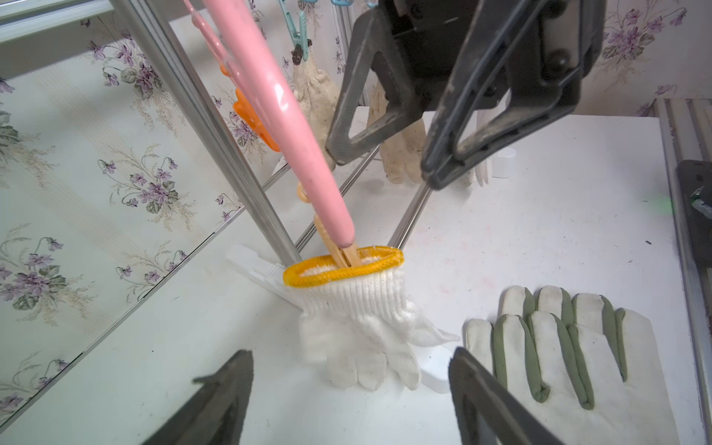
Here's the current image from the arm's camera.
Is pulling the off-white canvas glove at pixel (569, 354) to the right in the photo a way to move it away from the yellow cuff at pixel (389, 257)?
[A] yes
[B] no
A
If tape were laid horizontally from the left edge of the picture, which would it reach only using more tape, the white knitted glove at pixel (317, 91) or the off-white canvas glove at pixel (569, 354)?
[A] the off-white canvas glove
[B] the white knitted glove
A
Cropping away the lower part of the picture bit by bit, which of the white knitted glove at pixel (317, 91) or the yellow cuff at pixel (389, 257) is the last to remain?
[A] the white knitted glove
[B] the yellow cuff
A
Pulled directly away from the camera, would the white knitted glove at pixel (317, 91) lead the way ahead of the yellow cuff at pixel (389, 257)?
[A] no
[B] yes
B
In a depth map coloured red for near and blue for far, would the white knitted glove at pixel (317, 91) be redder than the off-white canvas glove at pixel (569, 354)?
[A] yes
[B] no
B
